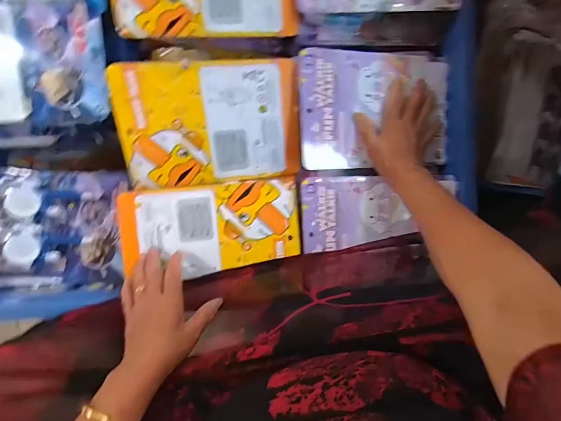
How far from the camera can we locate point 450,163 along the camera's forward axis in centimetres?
54.0

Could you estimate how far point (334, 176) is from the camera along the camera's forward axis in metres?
0.501

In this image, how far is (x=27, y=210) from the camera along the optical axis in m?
0.549

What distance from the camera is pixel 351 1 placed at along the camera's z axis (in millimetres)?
484

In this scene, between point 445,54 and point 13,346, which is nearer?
point 13,346

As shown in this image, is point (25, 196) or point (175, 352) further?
point (25, 196)

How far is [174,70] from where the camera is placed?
46.0 centimetres

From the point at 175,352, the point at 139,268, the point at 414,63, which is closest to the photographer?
the point at 175,352

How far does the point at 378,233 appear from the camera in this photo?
1.629ft

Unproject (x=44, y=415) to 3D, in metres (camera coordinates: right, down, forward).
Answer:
(-0.256, 0.224, 0.390)

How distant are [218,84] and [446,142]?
0.378 m

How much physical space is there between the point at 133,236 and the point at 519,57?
2.518 feet

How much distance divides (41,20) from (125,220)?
0.993 feet

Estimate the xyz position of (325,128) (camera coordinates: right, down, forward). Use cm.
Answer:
(6.8, -12.2, 49.1)

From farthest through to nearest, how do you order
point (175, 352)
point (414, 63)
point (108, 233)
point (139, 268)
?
point (108, 233)
point (414, 63)
point (139, 268)
point (175, 352)

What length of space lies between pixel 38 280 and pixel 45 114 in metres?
0.262

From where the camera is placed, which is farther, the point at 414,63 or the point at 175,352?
the point at 414,63

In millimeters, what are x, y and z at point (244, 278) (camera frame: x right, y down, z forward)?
(-49, 95, 471)

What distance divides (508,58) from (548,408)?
67.7 centimetres

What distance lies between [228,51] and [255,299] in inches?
16.10

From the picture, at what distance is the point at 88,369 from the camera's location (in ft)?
1.401

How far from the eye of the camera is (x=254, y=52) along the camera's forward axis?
58.1 cm

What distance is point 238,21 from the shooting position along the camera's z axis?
492 mm
